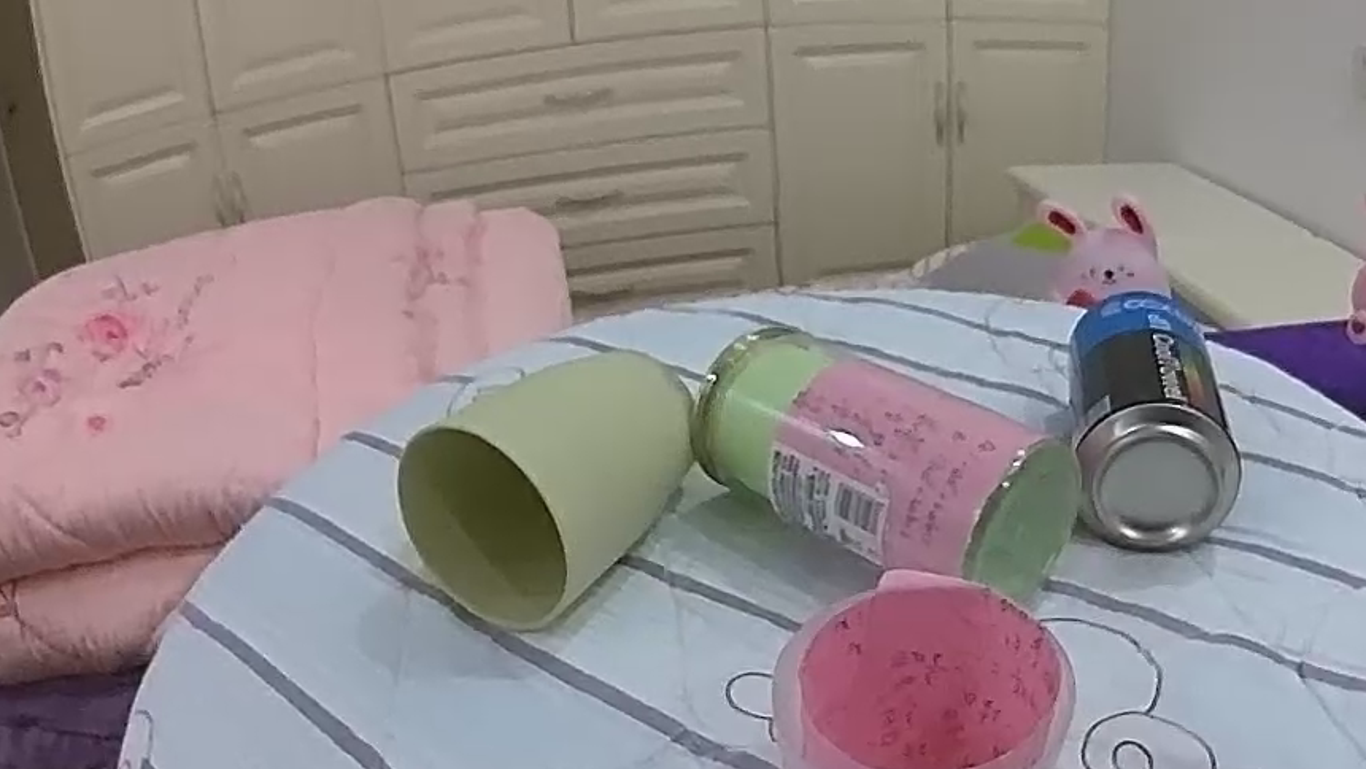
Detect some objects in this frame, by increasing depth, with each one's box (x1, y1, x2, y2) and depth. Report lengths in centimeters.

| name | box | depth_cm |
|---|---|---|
| black and blue can | [1071, 291, 1242, 550] | 32.9 |
| green cup | [399, 353, 693, 629] | 37.1 |
| pink rabbit toy | [1037, 195, 1171, 308] | 73.3 |

